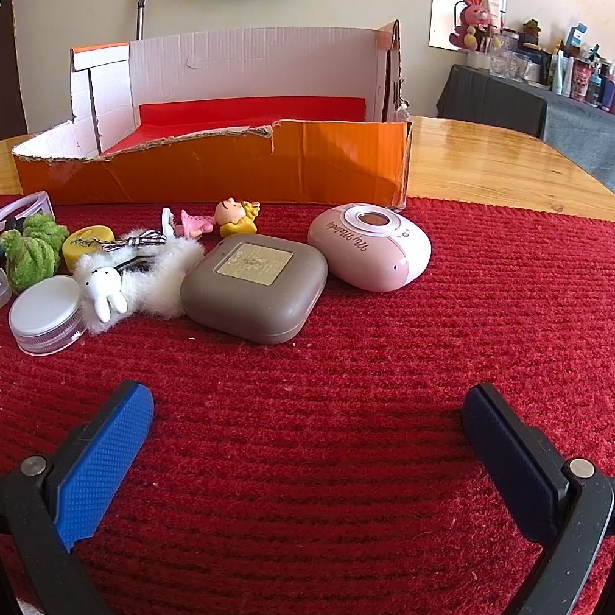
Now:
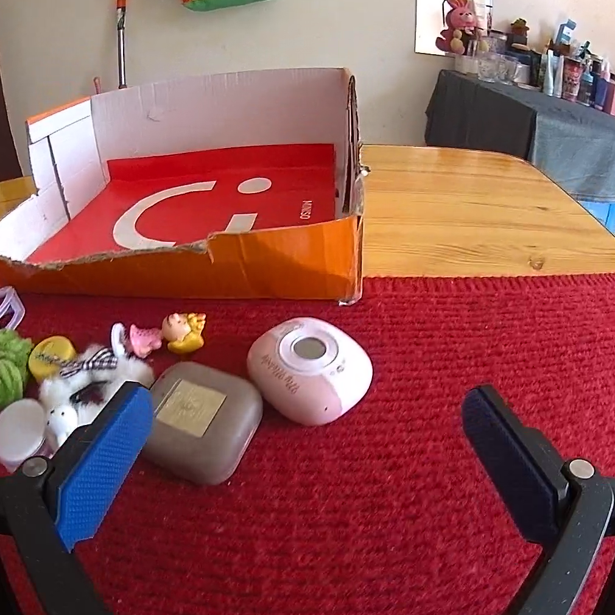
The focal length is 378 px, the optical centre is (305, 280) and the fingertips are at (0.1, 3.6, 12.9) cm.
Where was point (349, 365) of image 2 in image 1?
[412, 234]
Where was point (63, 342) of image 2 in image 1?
[104, 229]
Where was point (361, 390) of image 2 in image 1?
[423, 262]
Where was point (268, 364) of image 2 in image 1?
[335, 228]
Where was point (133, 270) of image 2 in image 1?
[187, 162]
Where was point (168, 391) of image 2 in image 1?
[230, 251]
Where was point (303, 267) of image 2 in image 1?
[357, 167]
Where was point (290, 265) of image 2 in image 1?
[345, 163]
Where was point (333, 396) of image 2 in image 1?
[402, 256]
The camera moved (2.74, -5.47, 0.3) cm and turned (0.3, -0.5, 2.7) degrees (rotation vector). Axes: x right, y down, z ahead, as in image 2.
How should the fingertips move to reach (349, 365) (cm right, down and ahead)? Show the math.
In image 1: (412, 234)
Lens distortion: small
Without the rotation = (412, 234) rotated by (-0.3, 0.5, -2.7) degrees = (413, 231)
Parallax in y = 231 − 365 = -134 px
Pixels from centre = 231 − 280 = -49 px
Depth = (focal length × move down − pixels from centre × move ahead) ÷ parallax = (378 × (-5.47) − (-49) × 0.3) ÷ (-134) = (-2067.66 − (-14.7)) ÷ (-134) = -2052.96 ÷ (-134) = 15.3 cm
Right of the camera = (x − centre x) × depth ÷ focal length = (349 − 305) × 15.3 ÷ 378 = 1.8 cm
Down from the camera = (y − centre y) × depth ÷ focal length = (365 − 280) × 15.3 ÷ 378 = 3.4 cm
From the fingertips = (right, down, depth) − fingertips = (1.8, 3.4, 15.3) − (0.1, 3.6, 12.9) = (1.7, -0.2, 2.4) cm
Would closing now pinch that exact spot? no
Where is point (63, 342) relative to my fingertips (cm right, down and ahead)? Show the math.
In image 1: (104, 229)
Lens distortion: too large to triangulate
Estimated depth ≈ 17.3 cm
Right of the camera ≈ -13.2 cm
Down from the camera ≈ 3.4 cm
From the fingertips = (right, down, depth) − fingertips = (-13.2, 3.4, 17.3) − (0.1, 3.6, 12.9) = (-13.3, -0.2, 4.4) cm
Would closing now pinch that exact spot? no
